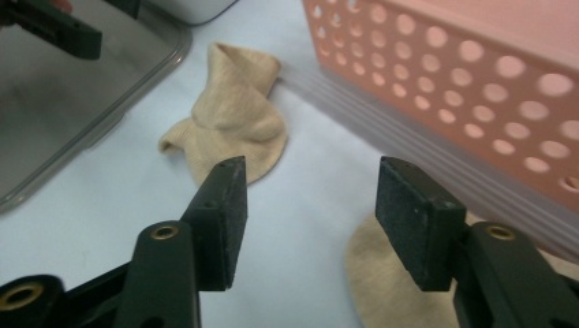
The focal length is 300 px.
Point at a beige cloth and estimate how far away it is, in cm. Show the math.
Location: (234, 126)
Edges: (198, 100), (282, 145)
Size in pixels = sqrt((282 - 198)^2 + (145 - 100)^2) = 95 px
Actual size: about 6.0 cm
Distance = focal length * actual size / size in pixels = 300 * 6.0 / 95 = 18.9 cm
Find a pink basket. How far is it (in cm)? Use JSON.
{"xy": [467, 62], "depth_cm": 12.2}
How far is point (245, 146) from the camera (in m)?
0.188
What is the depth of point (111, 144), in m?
0.239
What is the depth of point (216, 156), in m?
0.183
